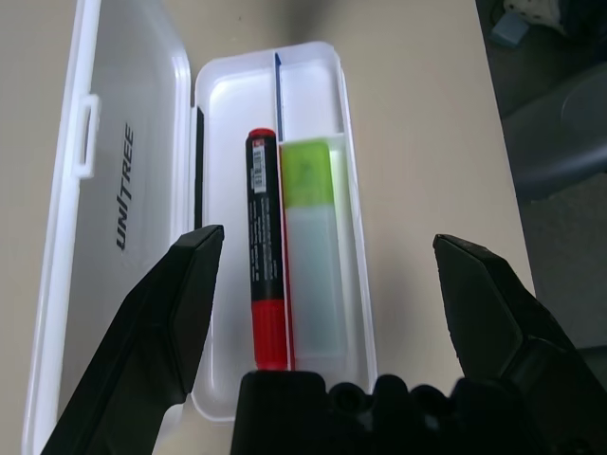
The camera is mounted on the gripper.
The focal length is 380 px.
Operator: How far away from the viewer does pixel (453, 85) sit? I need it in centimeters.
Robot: About 21.0 centimeters from the camera.
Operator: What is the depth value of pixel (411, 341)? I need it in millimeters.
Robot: It's roughly 177 millimeters from the lens.
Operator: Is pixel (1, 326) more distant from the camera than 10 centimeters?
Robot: yes
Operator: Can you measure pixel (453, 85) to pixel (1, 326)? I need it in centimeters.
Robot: Best guess: 29.8 centimeters.
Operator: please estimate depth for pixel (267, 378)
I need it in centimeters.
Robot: Depth: 6.5 centimeters.
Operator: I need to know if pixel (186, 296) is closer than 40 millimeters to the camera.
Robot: no
